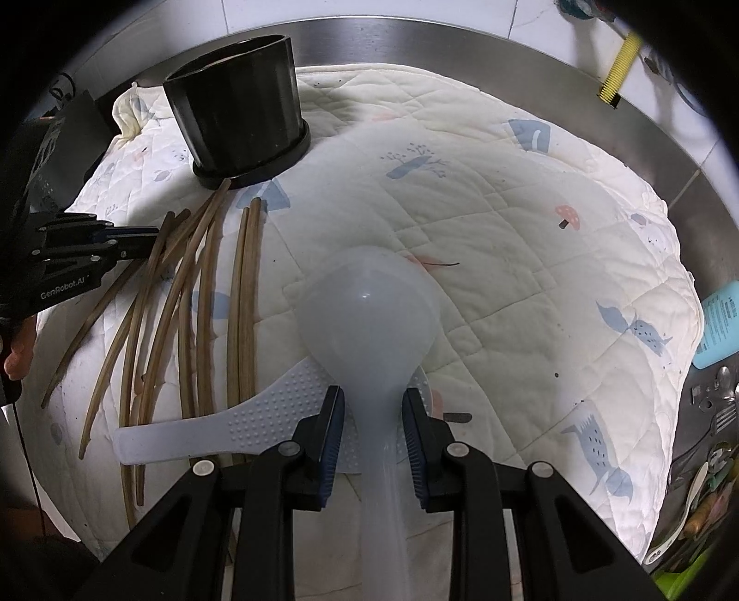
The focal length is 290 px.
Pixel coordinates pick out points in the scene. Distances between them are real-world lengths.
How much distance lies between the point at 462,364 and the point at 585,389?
0.085 metres

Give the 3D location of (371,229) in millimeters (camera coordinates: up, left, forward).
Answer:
(57, 0, 175)

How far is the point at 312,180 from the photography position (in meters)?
0.196

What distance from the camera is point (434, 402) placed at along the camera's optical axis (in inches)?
5.19

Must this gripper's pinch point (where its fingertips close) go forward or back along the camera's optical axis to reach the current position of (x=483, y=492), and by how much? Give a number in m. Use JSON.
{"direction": "back", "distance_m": 0.071}

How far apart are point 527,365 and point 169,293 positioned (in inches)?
8.65

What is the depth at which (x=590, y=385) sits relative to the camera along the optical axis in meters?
0.132

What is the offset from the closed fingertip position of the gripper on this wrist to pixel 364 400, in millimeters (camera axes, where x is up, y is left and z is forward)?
(-1, 4, -3)

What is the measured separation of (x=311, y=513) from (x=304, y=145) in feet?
0.851

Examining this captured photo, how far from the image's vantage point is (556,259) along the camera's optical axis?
16.9cm

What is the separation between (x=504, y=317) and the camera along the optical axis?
0.151 metres

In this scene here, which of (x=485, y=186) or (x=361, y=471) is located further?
(x=485, y=186)

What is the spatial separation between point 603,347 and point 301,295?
7.77 inches

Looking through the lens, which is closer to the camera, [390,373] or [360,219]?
[390,373]

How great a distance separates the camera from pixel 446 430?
88 mm

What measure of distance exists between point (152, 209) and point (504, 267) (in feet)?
0.975

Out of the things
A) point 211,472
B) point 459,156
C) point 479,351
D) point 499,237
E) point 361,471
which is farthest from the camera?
point 459,156

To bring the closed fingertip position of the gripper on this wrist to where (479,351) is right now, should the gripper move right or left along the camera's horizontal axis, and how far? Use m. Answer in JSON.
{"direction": "right", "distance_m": 0.057}

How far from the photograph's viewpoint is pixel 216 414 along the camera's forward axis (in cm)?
11.5

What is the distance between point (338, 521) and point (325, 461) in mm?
62

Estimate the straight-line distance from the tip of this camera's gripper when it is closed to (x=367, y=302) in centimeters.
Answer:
4.9

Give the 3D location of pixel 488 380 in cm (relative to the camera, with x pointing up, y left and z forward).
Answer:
(-3.2, -6.1, 13.7)

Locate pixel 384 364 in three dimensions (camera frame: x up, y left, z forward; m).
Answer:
(-0.021, -0.006, 0.133)

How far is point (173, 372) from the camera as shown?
136mm

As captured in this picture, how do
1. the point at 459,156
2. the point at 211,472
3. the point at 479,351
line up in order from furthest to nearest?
the point at 459,156 > the point at 479,351 > the point at 211,472

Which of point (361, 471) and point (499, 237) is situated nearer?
point (361, 471)

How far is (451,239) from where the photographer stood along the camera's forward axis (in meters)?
0.173
